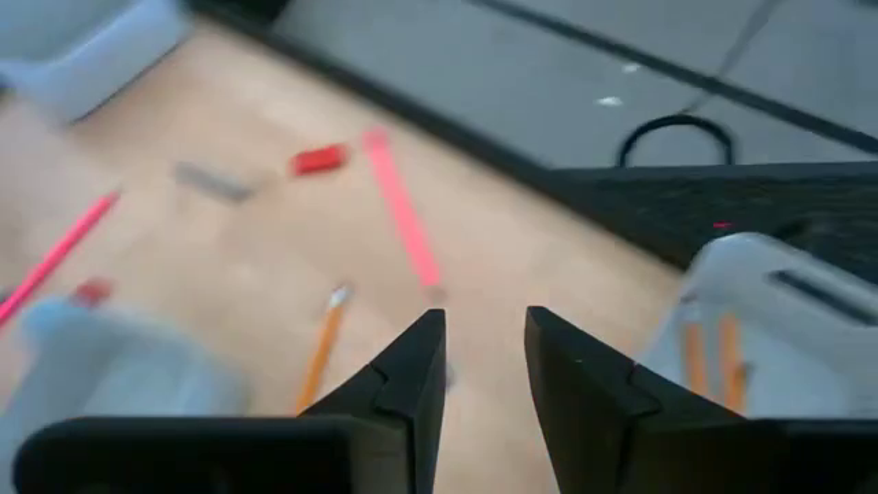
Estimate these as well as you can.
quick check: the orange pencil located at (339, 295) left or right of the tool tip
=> left
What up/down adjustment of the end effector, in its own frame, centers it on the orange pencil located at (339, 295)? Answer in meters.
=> down by 0.104 m
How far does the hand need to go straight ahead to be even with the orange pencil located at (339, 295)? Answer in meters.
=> about 0.221 m
